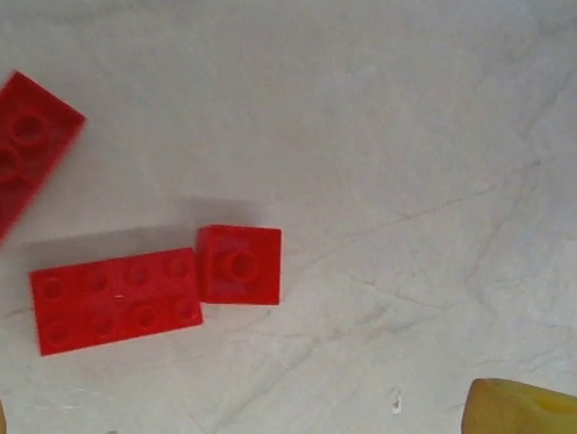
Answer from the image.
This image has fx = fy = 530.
i need the depth for the point at 188,87
A rough figure will do. Reply in plain English.
Answer: Looks like 9 inches.
distance from camera to the table @ 412,86? A rough figure will do. Reply in plain English.
Answer: 11 inches, roughly.
Would the point at 276,252 be more than 5 inches from the camera in this shot? Yes or no?
Answer: Yes.
From this vantage point, how far off is the point at 328,396? A rough figure will do. Reply in plain English.
Answer: Roughly 10 inches from the viewpoint.
What's the distance from my viewpoint to the point at 160,143? A rough figure will do. Reply in plain English.
Answer: Estimated at 9 inches.
